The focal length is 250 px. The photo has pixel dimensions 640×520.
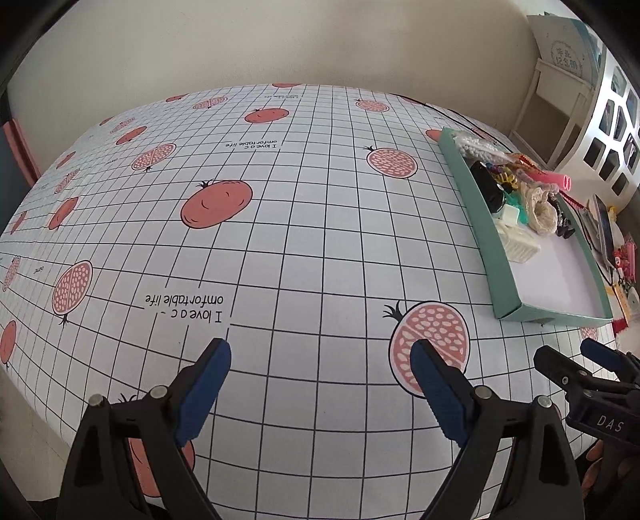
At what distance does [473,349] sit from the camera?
14.5 cm

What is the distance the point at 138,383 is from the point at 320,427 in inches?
4.76

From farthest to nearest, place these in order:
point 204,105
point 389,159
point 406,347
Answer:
point 204,105, point 389,159, point 406,347

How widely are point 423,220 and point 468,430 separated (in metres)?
0.19

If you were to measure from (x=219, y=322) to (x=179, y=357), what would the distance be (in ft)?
0.12

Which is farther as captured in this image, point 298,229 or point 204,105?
point 204,105

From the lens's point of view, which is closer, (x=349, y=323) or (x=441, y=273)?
(x=349, y=323)

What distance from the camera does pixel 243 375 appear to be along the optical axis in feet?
0.43

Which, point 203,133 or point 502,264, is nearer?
point 502,264

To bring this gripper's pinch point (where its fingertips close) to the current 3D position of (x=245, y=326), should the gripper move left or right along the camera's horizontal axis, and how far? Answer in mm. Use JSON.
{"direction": "left", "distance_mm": 46}

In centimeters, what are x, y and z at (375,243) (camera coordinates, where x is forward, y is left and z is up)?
(18.8, -4.3, 2.5)

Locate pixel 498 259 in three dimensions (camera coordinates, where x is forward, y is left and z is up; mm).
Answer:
(162, -146, 14)

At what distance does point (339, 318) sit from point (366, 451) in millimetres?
85

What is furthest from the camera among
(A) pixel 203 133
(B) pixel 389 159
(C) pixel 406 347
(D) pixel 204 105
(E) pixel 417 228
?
(D) pixel 204 105

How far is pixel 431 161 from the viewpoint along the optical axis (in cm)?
26.9

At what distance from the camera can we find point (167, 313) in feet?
0.48

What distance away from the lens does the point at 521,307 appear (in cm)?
13.1

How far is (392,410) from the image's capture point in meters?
0.12

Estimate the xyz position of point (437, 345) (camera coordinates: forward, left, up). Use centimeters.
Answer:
(14.6, -7.9, -4.7)

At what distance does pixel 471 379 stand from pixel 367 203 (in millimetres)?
168

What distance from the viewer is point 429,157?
276 millimetres

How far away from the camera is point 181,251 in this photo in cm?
17.5

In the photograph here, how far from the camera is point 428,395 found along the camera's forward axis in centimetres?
8.7

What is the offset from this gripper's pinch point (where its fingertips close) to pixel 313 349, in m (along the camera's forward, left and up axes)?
(0.012, 0.003, -0.009)

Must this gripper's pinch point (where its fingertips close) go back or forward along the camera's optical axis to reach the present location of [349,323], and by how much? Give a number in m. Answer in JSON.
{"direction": "forward", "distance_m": 0.022}

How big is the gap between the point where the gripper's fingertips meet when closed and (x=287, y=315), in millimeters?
32

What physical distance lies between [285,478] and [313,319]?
100 mm
